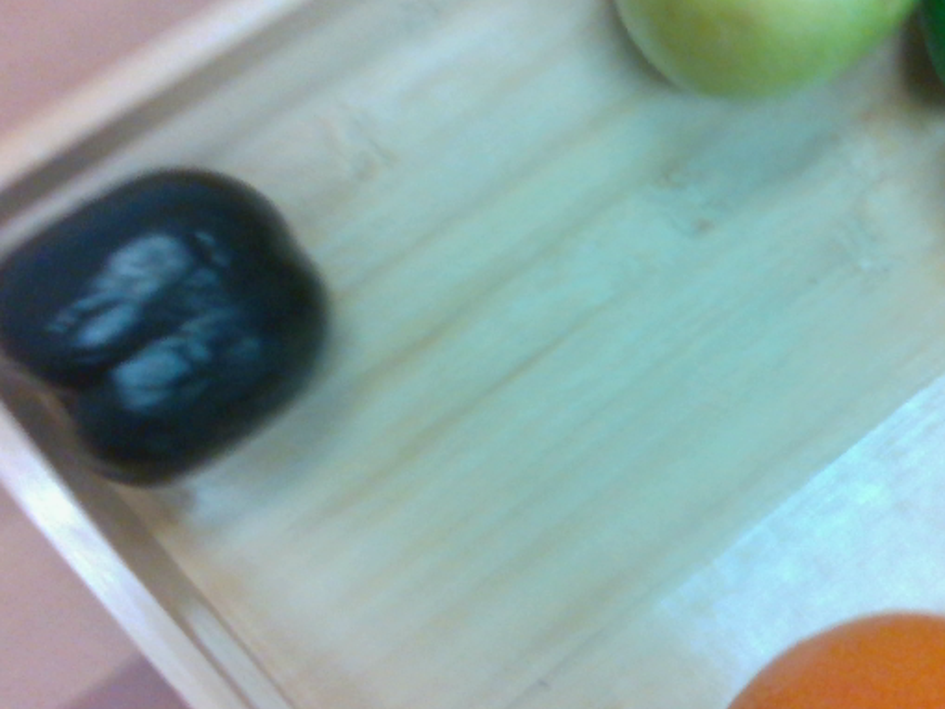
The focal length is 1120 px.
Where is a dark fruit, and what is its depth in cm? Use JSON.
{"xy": [158, 320], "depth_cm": 21.7}
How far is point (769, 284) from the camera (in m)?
0.279
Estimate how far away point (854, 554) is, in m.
0.280
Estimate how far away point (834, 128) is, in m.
0.284
